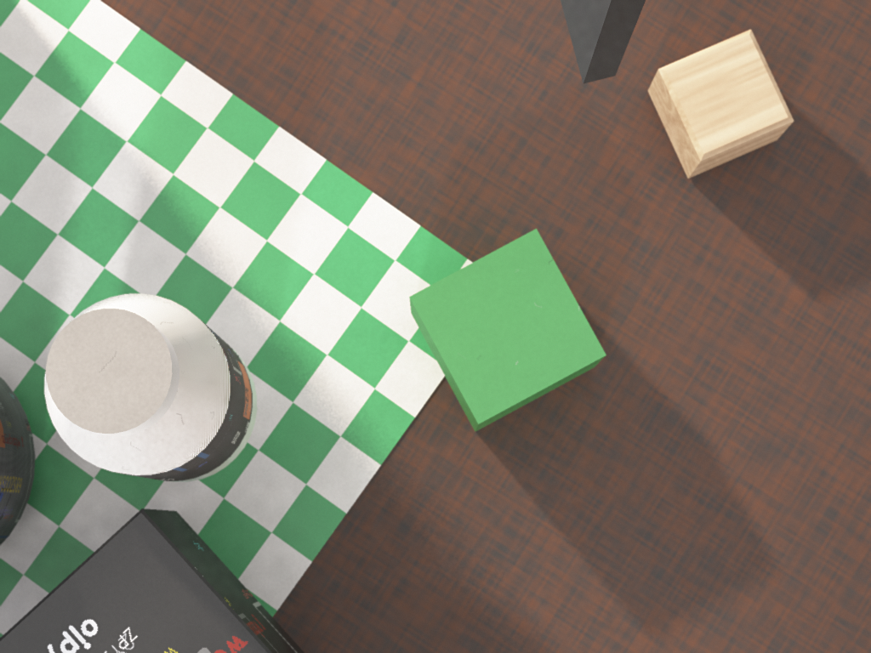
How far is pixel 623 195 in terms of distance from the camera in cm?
57.6

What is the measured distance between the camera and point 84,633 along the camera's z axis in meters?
0.493

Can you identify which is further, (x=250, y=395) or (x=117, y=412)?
(x=250, y=395)

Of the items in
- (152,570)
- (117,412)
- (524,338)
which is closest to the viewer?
(117,412)

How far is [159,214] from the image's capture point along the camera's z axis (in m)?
0.575

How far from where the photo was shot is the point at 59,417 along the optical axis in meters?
0.472

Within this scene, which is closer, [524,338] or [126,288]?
[524,338]

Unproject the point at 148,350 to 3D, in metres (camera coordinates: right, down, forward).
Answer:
(-0.068, 0.006, 0.443)

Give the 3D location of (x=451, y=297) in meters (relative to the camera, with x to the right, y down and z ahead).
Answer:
(0.004, -0.008, 0.530)

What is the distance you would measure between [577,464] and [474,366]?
0.059 meters

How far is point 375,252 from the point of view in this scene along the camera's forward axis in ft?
1.881

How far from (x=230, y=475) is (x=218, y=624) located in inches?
3.16

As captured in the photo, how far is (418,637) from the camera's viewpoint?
0.561 m

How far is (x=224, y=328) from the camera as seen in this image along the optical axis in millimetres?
571

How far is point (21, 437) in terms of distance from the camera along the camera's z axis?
0.545 meters

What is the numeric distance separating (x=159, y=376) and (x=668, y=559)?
19.1 centimetres

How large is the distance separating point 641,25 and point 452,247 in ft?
0.302
